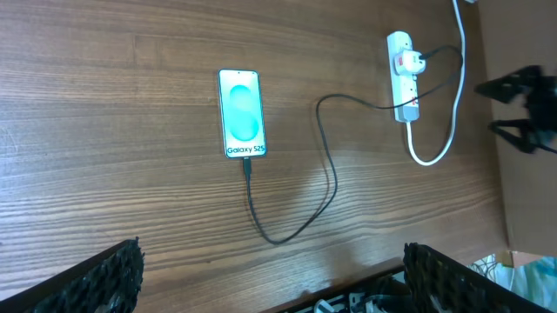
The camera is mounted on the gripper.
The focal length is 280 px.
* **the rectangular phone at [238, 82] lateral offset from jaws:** 0.07 meters to the left
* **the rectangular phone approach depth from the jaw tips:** 0.40 meters
